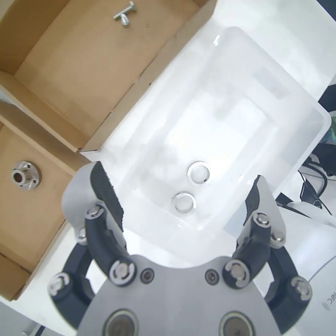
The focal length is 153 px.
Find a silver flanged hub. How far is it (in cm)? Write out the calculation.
Position in the image: (21, 175)
Opposite edges: (16, 165), (37, 186)
Size in the image = √((37 − 16)² + (186 − 165)²) = 30 px
True size ≈ 5.4 cm
Distance from the camera = focal length × true size / size in the image = 153 × 5.4 / 30 = 27.5 cm
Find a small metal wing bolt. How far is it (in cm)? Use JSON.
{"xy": [124, 16], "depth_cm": 22.9}
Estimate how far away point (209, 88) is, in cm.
27.4
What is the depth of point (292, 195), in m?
0.755
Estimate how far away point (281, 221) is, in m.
0.087
